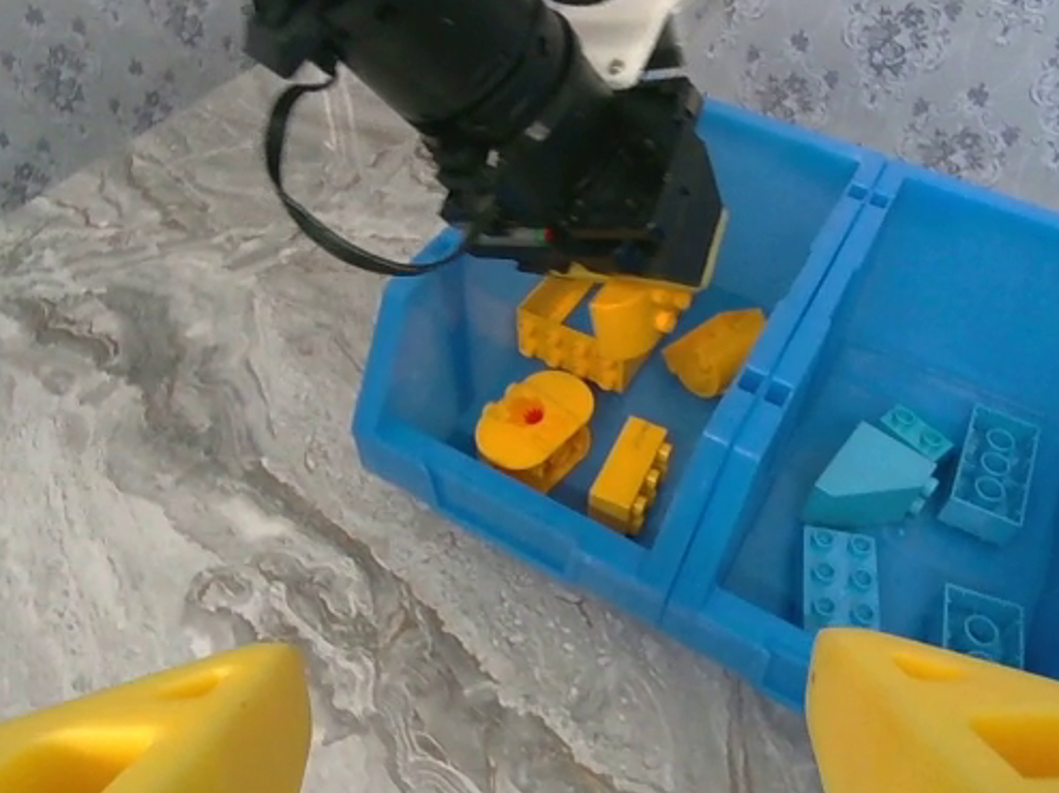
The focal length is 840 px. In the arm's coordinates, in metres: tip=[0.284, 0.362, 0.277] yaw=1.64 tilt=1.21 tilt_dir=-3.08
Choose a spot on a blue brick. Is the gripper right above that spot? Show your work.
Blue brick: pixel (985, 626)
Where the gripper would land: below the picture
Gap right in the picture ~ 0.181 m
Gap up in the picture ~ 0.119 m
Picture right, in the arm's axes = (cos(yaw), sin(yaw)) = (cos(1.64), sin(1.64)) = (-0.069, 0.998)
Picture up, in the arm's axes = (-sin(yaw), cos(yaw)) = (-0.998, -0.069)
Move = gap right * picture right + gap up * picture up = 0.181 * (-0.069, 0.998) + 0.119 * (-0.998, -0.069) = (-0.131, 0.172) m
Goal = tip + move = (0.284, 0.362) + (-0.131, 0.172) = (0.153, 0.534) m
Length of the move = sqrt((-0.131)**2 + 0.172**2) = 0.216 m
Lined up (within 0.02 m)? 0.216 >= 0.02, so no
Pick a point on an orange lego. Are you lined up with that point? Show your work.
Orange lego: pixel (532, 434)
Where the gripper would land: below the picture
Gap right in the picture ~ -0.007 m
Gap up in the picture ~ 0.205 m
Picture right, in the arm's axes = (cos(yaw), sin(yaw)) = (cos(1.64), sin(1.64)) = (-0.069, 0.998)
Picture up, in the arm's axes = (-sin(yaw), cos(yaw)) = (-0.998, -0.069)
Move = gap right * picture right + gap up * picture up = -0.007 * (-0.069, 0.998) + 0.205 * (-0.998, -0.069) = (-0.204, -0.021) m
Goal = tip + move = (0.284, 0.362) + (-0.204, -0.021) = (0.080, 0.341) m
Length of the move = sqrt((-0.204)**2 + (-0.021)**2) = 0.205 m
Lined up (within 0.02 m)? 0.205 >= 0.02, so no
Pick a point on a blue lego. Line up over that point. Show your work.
Blue lego: pixel (837, 560)
Where the gripper would land: below the picture
Gap right in the picture ~ 0.126 m
Gap up in the picture ~ 0.148 m
Picture right, in the arm's axes = (cos(yaw), sin(yaw)) = (cos(1.64), sin(1.64)) = (-0.069, 0.998)
Picture up, in the arm's axes = (-sin(yaw), cos(yaw)) = (-0.998, -0.069)
Move = gap right * picture right + gap up * picture up = 0.126 * (-0.069, 0.998) + 0.148 * (-0.998, -0.069) = (-0.156, 0.116) m
Goal = tip + move = (0.284, 0.362) + (-0.156, 0.116) = (0.128, 0.478) m
Length of the move = sqrt((-0.156)**2 + 0.116**2) = 0.194 m
Lined up before the move (within 0.02 m)? 0.194 >= 0.02, so no
